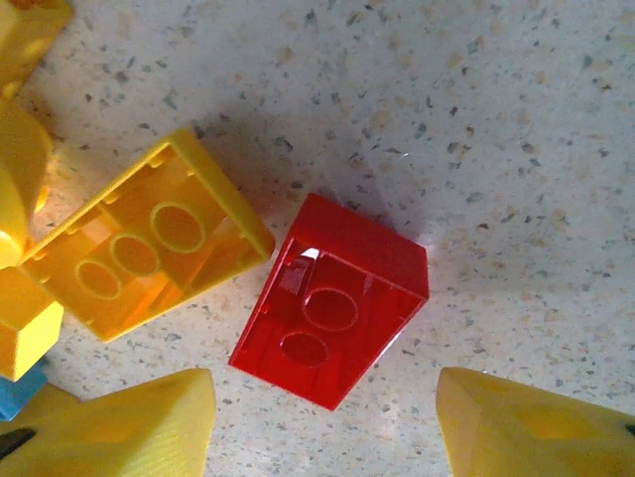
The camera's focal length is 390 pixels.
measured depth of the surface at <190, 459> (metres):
0.078
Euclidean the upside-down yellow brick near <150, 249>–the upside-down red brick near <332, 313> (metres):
0.046
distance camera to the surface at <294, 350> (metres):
0.098
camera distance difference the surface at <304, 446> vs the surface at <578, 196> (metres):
0.076
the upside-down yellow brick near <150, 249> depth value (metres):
0.092
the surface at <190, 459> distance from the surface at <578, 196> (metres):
0.100
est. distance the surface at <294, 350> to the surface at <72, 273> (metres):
0.062
